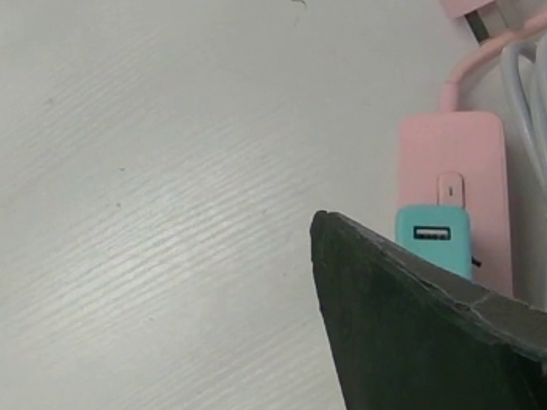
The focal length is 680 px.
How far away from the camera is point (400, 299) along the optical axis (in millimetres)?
109

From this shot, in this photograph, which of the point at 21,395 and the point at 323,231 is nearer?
the point at 323,231

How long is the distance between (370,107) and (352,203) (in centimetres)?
5.1

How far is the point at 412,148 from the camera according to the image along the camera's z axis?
328 mm

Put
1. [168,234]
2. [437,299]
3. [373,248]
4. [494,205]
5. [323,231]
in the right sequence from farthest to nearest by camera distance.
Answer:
[168,234], [494,205], [323,231], [373,248], [437,299]

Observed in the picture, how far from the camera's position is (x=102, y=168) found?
38.5cm

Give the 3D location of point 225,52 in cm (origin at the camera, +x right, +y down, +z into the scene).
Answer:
(-2.7, -8.7, 38.7)

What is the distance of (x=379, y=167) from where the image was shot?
0.355 m

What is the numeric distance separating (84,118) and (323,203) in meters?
0.150

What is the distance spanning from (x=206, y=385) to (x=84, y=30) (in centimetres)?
22.6

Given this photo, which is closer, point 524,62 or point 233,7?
point 524,62

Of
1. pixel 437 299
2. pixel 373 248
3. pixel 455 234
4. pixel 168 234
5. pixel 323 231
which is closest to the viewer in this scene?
pixel 437 299

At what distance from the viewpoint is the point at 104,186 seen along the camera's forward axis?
0.382 m

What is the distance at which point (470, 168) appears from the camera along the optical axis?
319 millimetres

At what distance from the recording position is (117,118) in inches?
15.38

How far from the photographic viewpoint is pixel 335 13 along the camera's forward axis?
0.379 meters

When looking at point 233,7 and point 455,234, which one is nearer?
point 455,234

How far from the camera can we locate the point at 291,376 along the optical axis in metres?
0.340

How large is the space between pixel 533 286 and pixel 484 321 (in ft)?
0.808

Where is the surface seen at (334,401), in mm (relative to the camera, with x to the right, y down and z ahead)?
(25, 90, 334)

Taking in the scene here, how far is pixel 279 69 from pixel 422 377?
0.292 m

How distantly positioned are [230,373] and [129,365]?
0.176 ft

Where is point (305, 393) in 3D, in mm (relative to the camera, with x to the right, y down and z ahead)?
(13, 88, 337)
